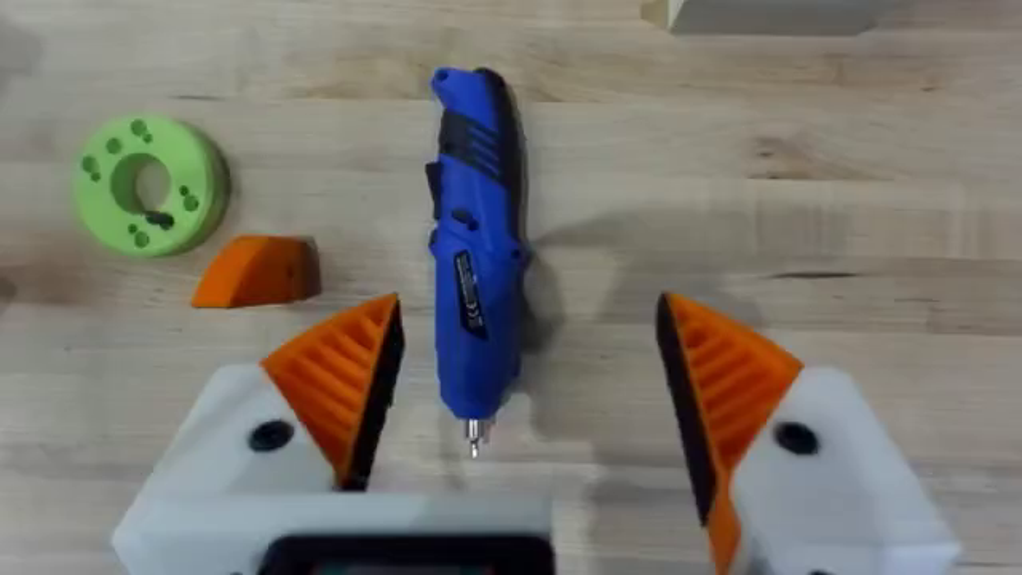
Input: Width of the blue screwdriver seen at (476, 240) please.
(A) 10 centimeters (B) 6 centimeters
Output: (B) 6 centimeters
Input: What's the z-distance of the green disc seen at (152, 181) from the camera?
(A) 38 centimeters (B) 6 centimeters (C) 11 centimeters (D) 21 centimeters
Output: (A) 38 centimeters
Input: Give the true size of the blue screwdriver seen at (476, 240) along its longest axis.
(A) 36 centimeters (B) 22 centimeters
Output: (B) 22 centimeters
